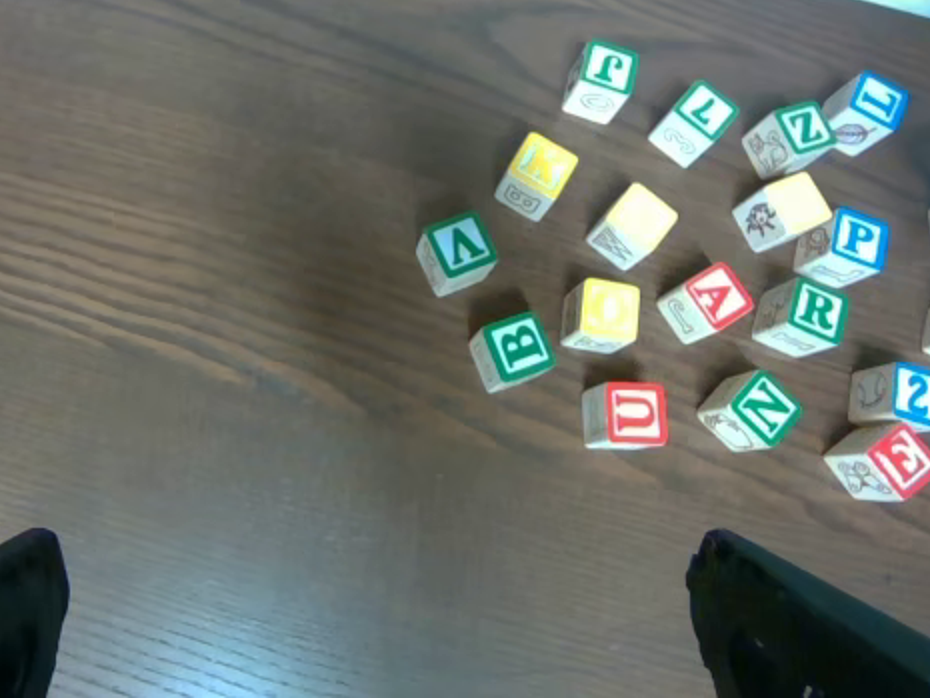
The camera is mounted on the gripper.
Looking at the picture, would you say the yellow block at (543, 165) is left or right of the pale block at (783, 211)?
left
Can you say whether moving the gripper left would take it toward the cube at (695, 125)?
no
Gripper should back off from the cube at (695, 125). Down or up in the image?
down
